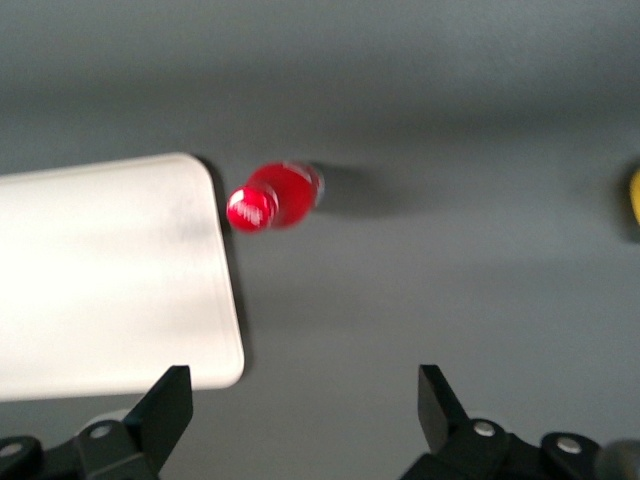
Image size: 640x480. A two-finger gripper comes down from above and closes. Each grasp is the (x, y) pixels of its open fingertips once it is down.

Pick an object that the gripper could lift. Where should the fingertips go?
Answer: [[249, 165], [290, 235]]

